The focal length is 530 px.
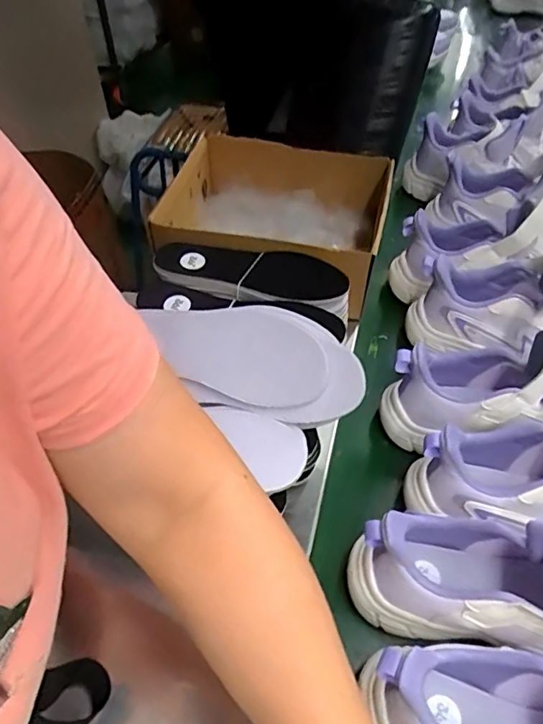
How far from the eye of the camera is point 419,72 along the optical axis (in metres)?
0.645

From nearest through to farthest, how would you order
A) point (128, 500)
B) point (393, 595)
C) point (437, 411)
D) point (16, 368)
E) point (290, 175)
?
point (16, 368), point (128, 500), point (393, 595), point (437, 411), point (290, 175)

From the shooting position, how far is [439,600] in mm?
387

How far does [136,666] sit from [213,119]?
1.325m

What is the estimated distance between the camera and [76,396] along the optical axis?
22.0 centimetres

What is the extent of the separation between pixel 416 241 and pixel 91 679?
0.555 m

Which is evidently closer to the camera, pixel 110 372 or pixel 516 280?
pixel 110 372

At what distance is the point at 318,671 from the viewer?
0.838 feet

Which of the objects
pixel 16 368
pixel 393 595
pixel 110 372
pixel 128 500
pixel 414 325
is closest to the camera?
pixel 16 368

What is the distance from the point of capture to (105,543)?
54.8 cm

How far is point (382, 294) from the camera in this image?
0.722 metres

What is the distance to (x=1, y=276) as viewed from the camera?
0.188 metres

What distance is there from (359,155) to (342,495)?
0.431 meters

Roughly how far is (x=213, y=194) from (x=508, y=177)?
40.1 centimetres

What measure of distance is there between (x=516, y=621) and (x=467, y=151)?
0.616m

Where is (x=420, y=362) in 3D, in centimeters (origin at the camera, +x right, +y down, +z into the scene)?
(13.6, 0.0, 48.8)

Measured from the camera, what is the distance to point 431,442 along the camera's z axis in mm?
445

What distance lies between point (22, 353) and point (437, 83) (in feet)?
3.874

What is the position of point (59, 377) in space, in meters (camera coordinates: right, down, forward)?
(-0.085, 0.006, 0.213)

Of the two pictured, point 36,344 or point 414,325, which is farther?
point 414,325

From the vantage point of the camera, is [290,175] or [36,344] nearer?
[36,344]

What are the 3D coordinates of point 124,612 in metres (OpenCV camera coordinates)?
(-0.146, 0.249, 0.530)

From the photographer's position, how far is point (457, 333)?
23.38 inches
